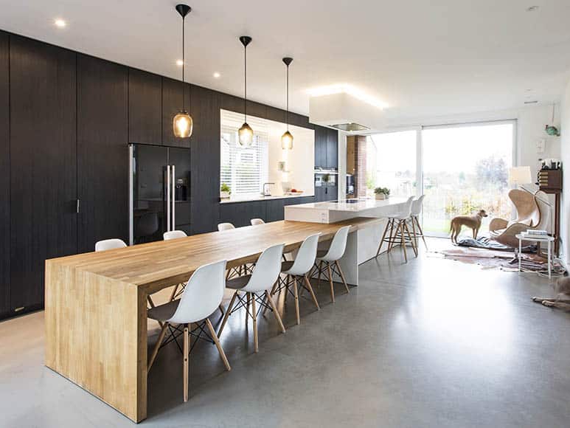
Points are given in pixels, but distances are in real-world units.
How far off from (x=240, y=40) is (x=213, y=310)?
275 cm

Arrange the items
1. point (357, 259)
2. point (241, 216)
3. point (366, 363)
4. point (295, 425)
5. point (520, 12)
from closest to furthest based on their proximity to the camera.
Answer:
1. point (295, 425)
2. point (366, 363)
3. point (520, 12)
4. point (357, 259)
5. point (241, 216)

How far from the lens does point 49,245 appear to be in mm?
4032

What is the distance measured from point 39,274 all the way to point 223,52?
10.1 feet

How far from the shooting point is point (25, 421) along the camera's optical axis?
2.10m

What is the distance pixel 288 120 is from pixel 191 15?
4713 mm

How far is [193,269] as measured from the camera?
2.46 metres

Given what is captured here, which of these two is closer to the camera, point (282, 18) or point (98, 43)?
point (282, 18)

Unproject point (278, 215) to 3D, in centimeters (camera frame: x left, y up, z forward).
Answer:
(14, -4, 774)

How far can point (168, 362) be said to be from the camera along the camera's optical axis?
2.80 m

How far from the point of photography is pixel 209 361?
2.82 metres

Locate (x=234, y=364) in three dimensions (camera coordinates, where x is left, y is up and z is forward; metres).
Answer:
(0.36, -1.09, 2.77)

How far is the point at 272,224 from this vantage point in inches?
194

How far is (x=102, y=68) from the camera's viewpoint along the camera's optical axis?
4.47 meters

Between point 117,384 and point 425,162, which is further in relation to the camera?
point 425,162

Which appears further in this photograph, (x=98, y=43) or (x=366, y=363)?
(x=98, y=43)

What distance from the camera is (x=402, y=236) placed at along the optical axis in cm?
651

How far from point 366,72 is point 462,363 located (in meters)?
3.78

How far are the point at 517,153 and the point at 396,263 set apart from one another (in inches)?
155

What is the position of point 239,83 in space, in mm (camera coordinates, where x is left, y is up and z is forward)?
(675, 1926, 5651)

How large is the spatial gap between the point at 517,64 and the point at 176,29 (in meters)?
4.11

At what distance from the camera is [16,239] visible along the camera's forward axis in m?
3.75

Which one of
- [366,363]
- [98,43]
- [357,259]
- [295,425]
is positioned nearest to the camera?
[295,425]
